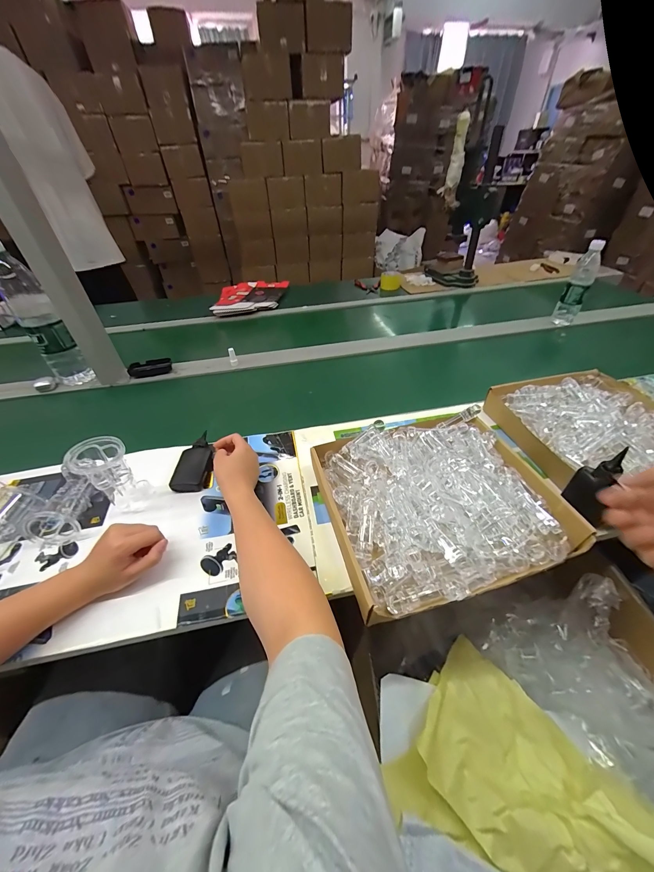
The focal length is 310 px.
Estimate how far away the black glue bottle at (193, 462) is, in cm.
58.2
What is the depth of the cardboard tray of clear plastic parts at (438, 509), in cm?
47.3
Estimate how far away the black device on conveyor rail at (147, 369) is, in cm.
87.4
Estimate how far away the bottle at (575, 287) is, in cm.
93.7
